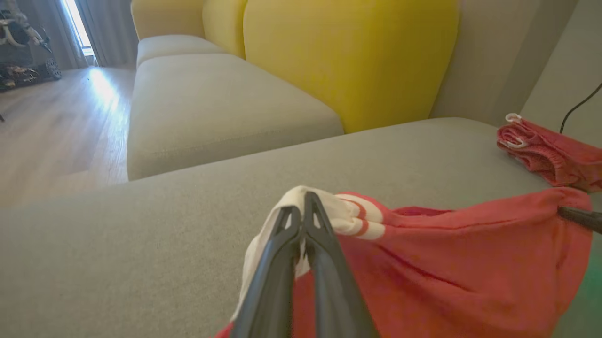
<question>Work out how far the point at (x=431, y=138) is from the camera's viewpoint. (Unit: m) Just the number.</question>
<answer>0.460</answer>
<question>Work out how far the point at (x=300, y=13) is from the camera's viewpoint. (Unit: m) Just the number.</question>
<answer>0.808</answer>
<question>Work out how far the point at (x=524, y=107) is from the camera's viewpoint. (Unit: m) Just the number.</question>
<answer>0.695</answer>
<question>Work out how far the yellow backrest at (x=347, y=57) is from the camera's viewpoint. (Unit: m) Just the number.</question>
<answer>0.654</answer>
